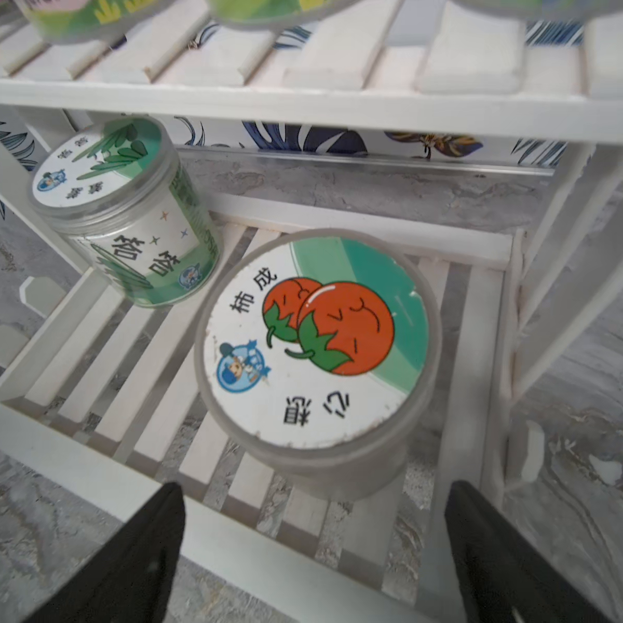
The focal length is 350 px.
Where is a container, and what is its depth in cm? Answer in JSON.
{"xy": [319, 347], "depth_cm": 11.6}
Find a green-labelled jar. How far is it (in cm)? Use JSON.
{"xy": [66, 20], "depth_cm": 11.2}
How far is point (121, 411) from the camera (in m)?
0.204
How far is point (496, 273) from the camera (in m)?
0.219
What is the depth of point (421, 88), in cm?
7.6
